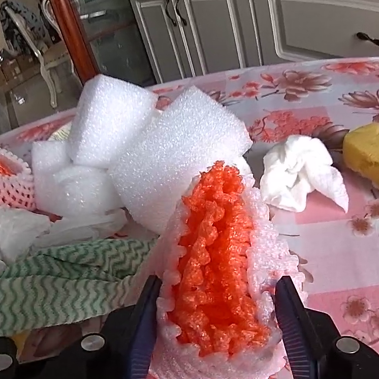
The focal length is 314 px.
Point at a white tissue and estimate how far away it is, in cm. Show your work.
Location: (298, 172)
Opposite edges: (303, 135), (303, 210)
Size in the image = 210 - 135 = 75 px
Real size ~ 5.3 cm
Distance from the camera = focal length * real size / size in the image = 314 * 5.3 / 75 = 22.2 cm
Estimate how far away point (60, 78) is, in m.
2.491
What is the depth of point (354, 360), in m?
0.066
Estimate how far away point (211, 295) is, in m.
0.100
